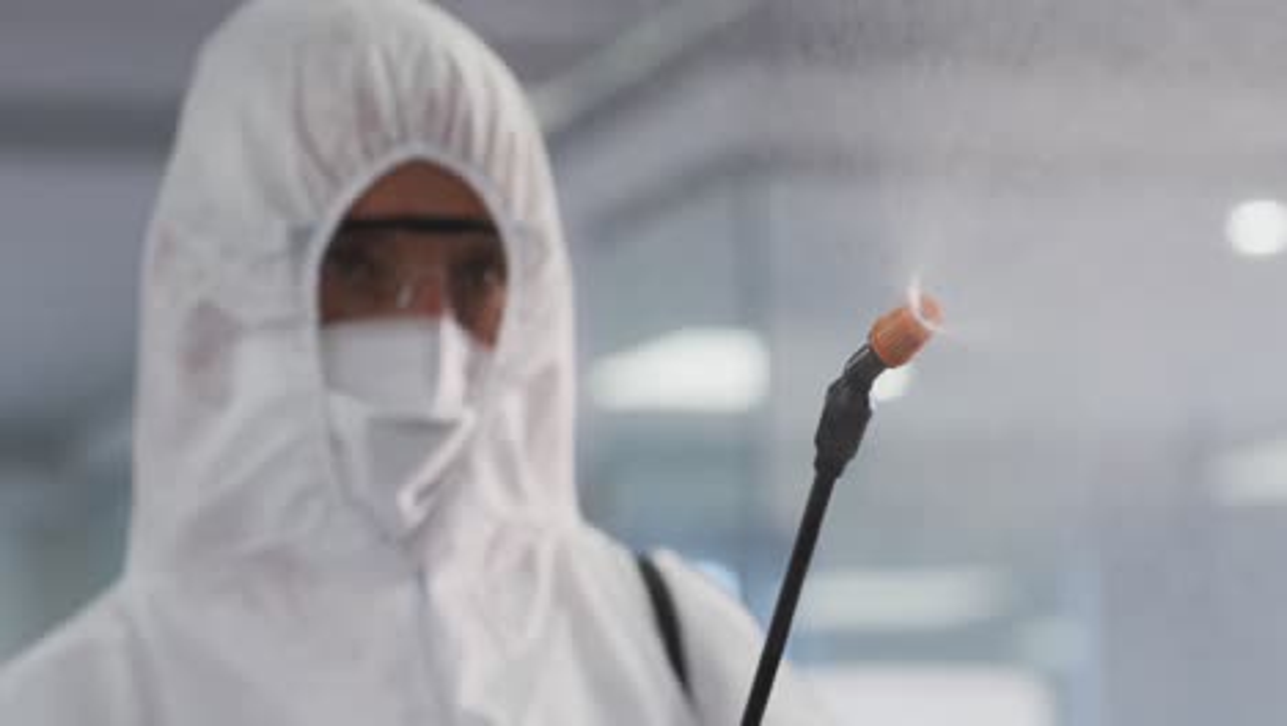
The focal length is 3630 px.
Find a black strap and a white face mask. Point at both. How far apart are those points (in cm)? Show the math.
Black strap: at (666, 617), depth: about 250.4 cm
White face mask: at (400, 408), depth: about 258.9 cm
Gap across the image: about 23.7 cm
Depth gap = 258.9 - 250.4 = 8.5 cm
Total distance = sqrt(gap across the image^2 + depth gap^2) = sqrt(23.7^2 + 8.5^2) = 25.2 cm
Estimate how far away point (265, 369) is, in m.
2.598
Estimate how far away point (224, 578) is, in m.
2.535
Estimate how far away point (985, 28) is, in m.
2.083
